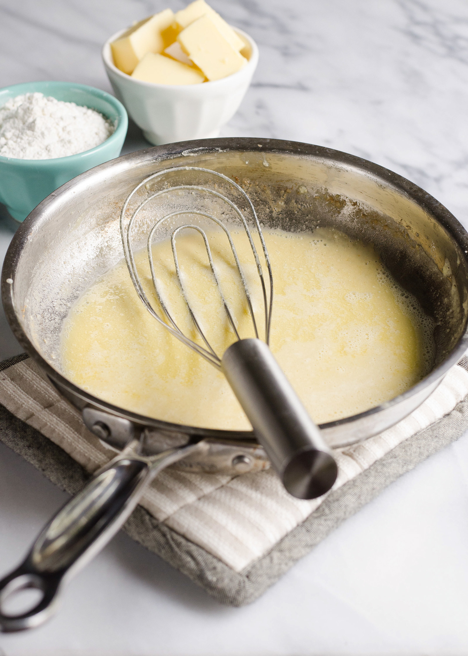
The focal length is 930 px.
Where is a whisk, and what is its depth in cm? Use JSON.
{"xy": [248, 352], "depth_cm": 43.5}
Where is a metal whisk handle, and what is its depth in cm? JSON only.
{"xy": [280, 419], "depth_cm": 40.4}
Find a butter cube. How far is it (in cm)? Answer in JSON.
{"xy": [166, 71], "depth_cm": 63.7}
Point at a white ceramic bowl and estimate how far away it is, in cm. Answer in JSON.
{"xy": [181, 100], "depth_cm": 63.7}
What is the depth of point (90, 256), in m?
0.570
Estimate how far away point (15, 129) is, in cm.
60.3
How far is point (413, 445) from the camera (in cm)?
48.8
